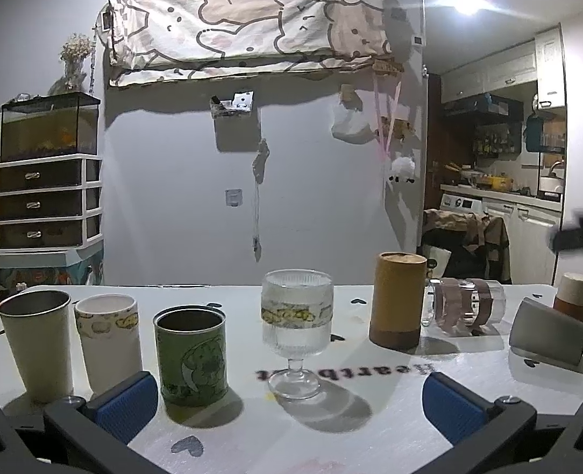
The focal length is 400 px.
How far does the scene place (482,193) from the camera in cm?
268.1

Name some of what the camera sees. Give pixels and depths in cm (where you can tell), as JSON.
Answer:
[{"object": "white patterned cup", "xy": [108, 341], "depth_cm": 33.2}, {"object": "stemmed glass", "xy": [297, 328]}, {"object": "metal tumbler", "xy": [36, 344], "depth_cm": 31.7}, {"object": "white table", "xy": [372, 406], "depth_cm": 36.8}, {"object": "green mug", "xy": [192, 355], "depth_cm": 35.1}, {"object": "grey metal cup", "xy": [549, 332], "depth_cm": 45.0}]

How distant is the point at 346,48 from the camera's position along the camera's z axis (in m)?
1.23

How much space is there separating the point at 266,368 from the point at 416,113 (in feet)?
3.77

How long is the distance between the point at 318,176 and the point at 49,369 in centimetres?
110.3

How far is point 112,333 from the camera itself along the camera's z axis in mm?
332

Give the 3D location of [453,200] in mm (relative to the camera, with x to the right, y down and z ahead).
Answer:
(1319, -324, 3103)

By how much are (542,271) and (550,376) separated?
6.308 feet

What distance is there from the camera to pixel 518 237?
2220mm

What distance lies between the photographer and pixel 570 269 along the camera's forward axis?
1727 millimetres

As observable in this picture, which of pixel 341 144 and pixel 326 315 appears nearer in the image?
pixel 326 315

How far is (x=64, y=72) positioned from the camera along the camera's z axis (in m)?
1.18

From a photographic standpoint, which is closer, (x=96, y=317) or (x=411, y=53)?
(x=96, y=317)

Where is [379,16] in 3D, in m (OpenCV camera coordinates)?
(0.294, -0.751, 1.188)

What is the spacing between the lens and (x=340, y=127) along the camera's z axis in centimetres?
130.5

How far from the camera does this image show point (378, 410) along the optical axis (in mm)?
360

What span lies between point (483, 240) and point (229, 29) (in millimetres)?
1225

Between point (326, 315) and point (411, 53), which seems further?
point (411, 53)
